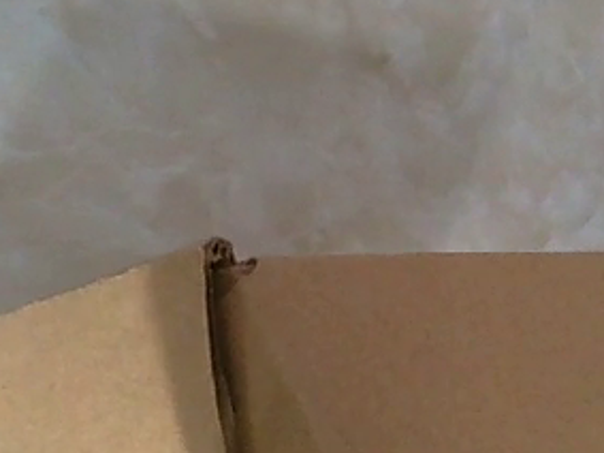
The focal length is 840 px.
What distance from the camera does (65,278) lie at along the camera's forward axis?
0.246 metres

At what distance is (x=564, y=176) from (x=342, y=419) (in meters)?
0.332

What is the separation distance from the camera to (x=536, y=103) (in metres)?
0.415

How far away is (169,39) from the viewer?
28.7 cm

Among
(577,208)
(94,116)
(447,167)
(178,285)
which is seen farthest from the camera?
(577,208)

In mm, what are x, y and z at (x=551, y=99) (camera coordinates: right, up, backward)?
(124, 62, -424)

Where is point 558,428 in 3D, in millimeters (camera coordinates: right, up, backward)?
(44, -35, -142)

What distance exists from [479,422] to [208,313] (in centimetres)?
4.8

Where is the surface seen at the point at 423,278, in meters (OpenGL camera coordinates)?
(0.020, -0.009, -0.138)

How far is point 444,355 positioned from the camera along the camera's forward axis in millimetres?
133

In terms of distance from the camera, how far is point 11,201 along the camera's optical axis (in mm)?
241

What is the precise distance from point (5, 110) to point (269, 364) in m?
0.164

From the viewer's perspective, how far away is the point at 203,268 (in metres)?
0.116

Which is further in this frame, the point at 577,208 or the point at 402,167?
the point at 577,208

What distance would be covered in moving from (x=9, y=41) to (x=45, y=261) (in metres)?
0.066

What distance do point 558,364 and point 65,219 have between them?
0.156m

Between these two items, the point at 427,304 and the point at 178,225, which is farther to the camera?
the point at 178,225

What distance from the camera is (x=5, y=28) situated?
250mm

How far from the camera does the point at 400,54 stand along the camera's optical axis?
1.178ft

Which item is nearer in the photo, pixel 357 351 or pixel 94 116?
pixel 357 351

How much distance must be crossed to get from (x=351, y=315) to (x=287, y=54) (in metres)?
0.209

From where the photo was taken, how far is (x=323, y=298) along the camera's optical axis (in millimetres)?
123

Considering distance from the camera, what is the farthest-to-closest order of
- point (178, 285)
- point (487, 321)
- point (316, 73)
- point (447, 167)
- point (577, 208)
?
point (577, 208) > point (447, 167) > point (316, 73) > point (487, 321) > point (178, 285)
